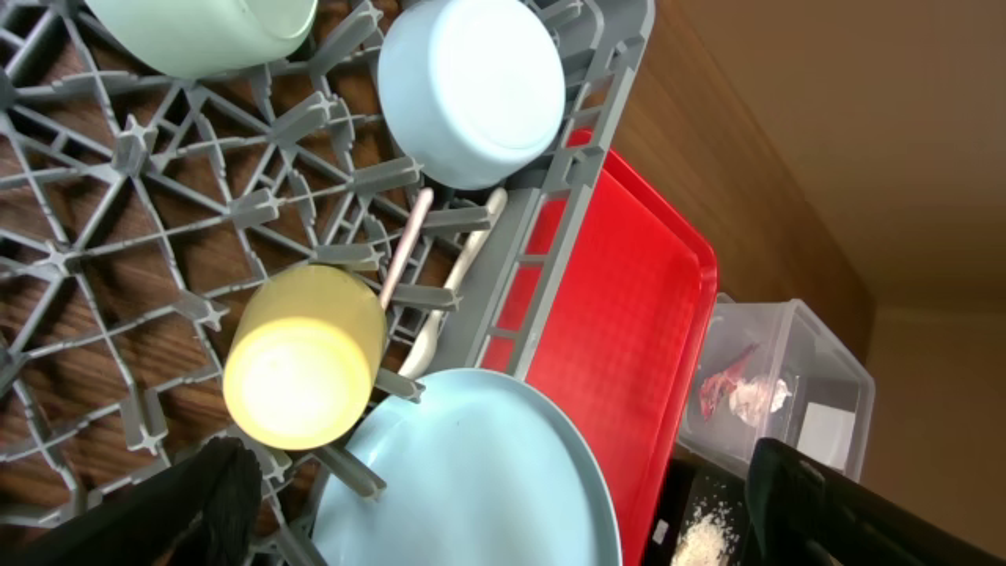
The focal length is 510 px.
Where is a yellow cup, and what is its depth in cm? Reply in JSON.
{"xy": [302, 374], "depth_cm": 20.4}
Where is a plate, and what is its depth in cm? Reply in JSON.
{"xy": [470, 470], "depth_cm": 28.5}
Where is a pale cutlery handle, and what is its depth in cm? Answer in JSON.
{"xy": [407, 236], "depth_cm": 31.9}
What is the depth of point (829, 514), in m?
0.071
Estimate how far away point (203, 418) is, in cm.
28.1
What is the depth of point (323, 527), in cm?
29.8
